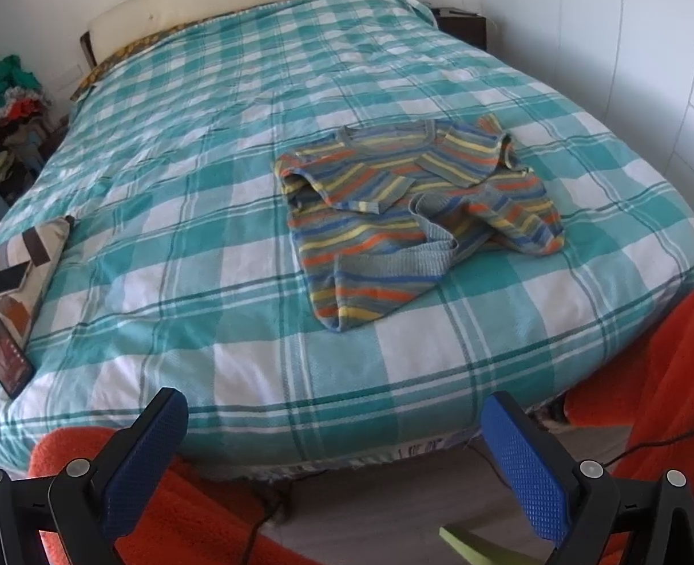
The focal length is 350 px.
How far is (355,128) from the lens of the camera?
2.082 ft

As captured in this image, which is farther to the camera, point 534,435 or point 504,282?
point 504,282

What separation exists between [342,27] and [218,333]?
4.736 ft

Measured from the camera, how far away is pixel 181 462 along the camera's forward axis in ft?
1.055

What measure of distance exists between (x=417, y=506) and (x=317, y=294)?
0.536 meters

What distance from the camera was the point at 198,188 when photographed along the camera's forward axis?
1.958ft

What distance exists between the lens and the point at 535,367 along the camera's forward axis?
32.1 centimetres

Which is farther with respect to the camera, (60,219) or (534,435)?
(60,219)

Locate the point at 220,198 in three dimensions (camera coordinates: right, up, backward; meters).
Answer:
(-0.217, 0.146, -0.569)

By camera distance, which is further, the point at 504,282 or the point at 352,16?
the point at 352,16

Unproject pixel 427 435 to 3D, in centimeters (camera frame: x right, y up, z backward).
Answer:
(8.2, -15.3, -32.5)

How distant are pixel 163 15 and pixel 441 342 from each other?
200.1 cm

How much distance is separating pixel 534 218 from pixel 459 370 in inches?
9.40

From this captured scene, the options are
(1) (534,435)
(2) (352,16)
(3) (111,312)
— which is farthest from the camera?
(2) (352,16)

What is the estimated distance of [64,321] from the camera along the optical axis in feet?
1.459

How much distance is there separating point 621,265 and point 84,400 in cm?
70.0

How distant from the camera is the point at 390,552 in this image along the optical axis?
0.566 metres

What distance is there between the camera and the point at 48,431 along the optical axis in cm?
30.7

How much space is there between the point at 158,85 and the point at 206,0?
570 mm

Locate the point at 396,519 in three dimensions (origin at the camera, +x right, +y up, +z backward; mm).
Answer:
(107, -490, -609)

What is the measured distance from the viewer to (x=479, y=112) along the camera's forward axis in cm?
63.2

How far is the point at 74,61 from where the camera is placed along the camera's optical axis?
1367mm

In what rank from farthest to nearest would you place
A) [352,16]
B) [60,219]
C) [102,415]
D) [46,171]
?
[352,16], [46,171], [60,219], [102,415]
